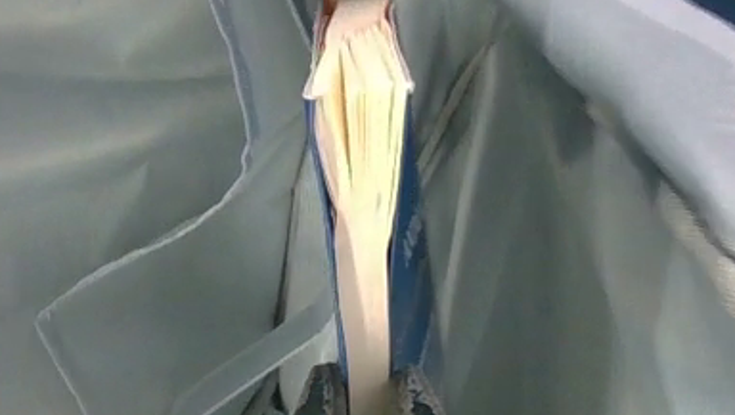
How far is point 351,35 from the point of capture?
13.3cm

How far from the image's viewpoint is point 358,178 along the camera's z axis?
0.123 meters

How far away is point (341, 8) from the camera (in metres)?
0.141

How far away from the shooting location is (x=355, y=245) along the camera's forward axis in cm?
12.4
